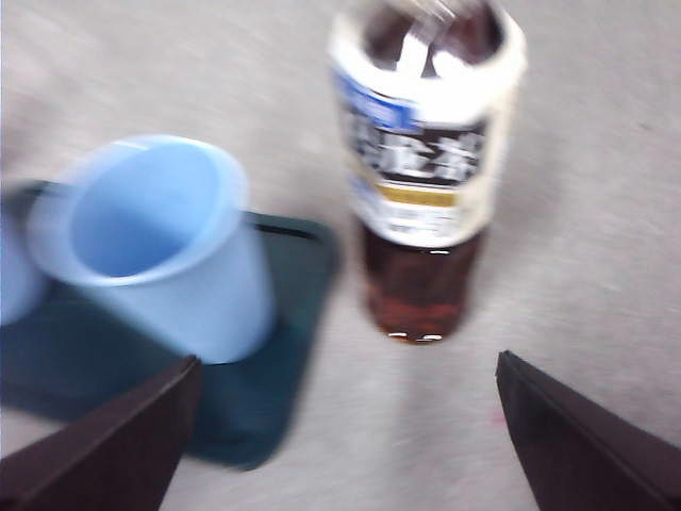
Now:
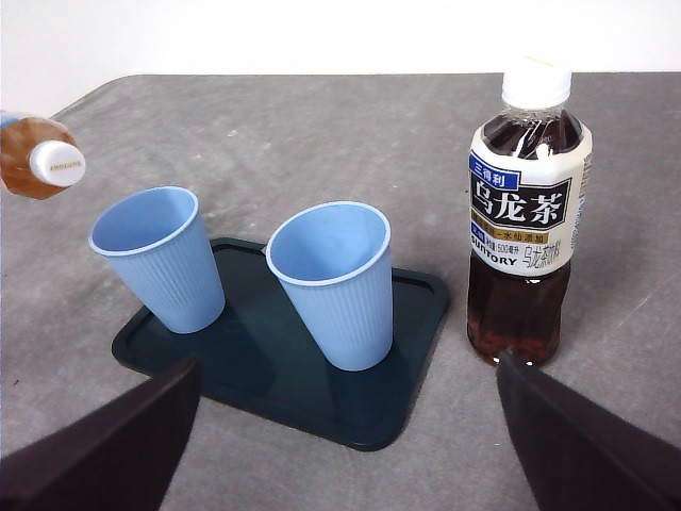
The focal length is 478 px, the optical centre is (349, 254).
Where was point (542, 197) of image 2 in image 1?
[451, 141]
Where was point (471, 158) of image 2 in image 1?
[344, 76]
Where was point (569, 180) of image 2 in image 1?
[493, 115]
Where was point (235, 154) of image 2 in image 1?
[49, 58]
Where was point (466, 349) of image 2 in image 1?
[360, 319]
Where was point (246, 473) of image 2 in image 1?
out of view
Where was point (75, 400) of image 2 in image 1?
out of view
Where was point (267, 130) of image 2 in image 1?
[92, 21]
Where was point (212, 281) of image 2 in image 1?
[2, 258]
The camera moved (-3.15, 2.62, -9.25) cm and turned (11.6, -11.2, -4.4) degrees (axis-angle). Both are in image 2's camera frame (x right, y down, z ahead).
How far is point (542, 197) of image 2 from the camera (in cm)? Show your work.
In image 1: (451, 141)
Lens distortion: small
Corrected for the turn = (451, 141) rotated by (-11.6, 11.2, 4.4) degrees = (556, 248)
Parallax in y = 248 − 197 = 51 px
Pixels from centre = 248 − 254 = -6 px
Depth = (focal length × move down − pixels from centre × move ahead) / parallax = (478 × 2.62 − (-6) × (-9.25)) / 51 = (1252.36 − 55.5) / 51 = 1196.86 / 51 = 23.5 cm
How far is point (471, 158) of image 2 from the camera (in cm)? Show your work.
In image 1: (344, 76)
Lens distortion: small
Corrected for the turn = (344, 76) rotated by (-11.6, 11.2, 4.4) degrees = (446, 181)
Parallax in x = 446 − 471 = -25 px
Pixels from centre = 446 − 349 = 97 px
Depth = (focal length × move right − pixels from centre × move ahead) / parallax = (478 × (-3.15) − 97 × (-9.25)) / (-25) = (-1505.7 − (-897.25)) / (-25) = -608.45 / (-25) = 24.3 cm
